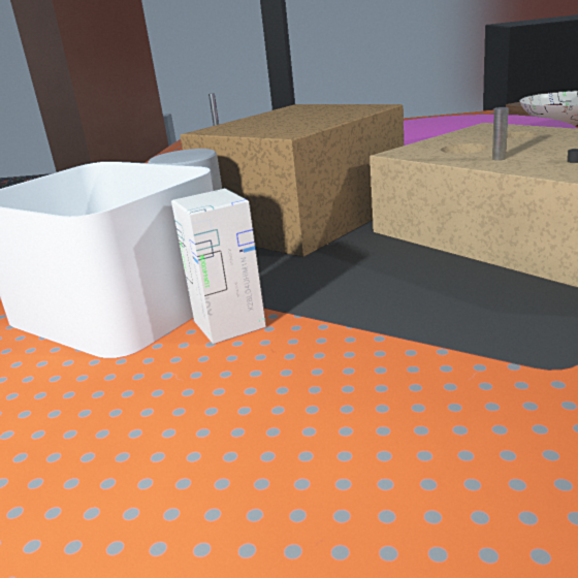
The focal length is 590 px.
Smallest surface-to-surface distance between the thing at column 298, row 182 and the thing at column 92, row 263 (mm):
57
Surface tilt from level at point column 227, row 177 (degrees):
90
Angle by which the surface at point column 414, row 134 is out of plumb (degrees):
77
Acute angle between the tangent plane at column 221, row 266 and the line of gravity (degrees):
0
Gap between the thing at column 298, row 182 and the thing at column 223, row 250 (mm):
74
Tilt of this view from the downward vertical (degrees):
66
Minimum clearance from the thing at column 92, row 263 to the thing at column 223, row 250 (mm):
4
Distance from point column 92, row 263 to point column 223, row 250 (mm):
59
